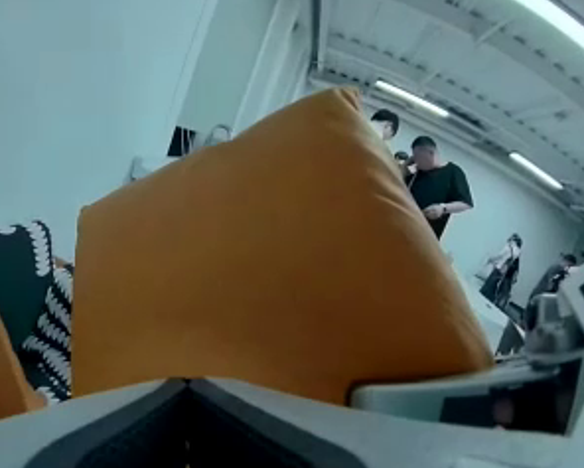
1. How far into the scene is the spot at pixel column 431, row 204, counting from the camera?
The depth is 2.34 m.
2. Which object, the spot at pixel column 407, row 407 or the spot at pixel column 239, row 101, has more distance to the camera?
I'd go with the spot at pixel column 239, row 101.
3. What distance is the spot at pixel column 393, row 4 from the camera at?
That's 2.39 m.
